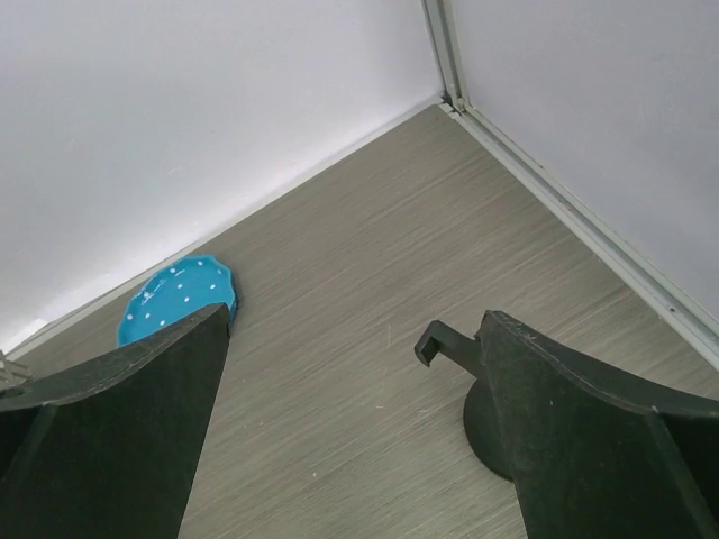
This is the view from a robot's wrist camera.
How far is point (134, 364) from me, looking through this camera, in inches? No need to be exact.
4 in
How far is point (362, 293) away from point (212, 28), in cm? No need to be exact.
37 cm
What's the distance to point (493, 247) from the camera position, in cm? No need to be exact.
52 cm
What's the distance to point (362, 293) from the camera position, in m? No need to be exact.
0.55 m
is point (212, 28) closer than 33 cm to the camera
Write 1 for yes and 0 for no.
0
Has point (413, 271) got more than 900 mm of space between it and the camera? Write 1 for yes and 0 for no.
0
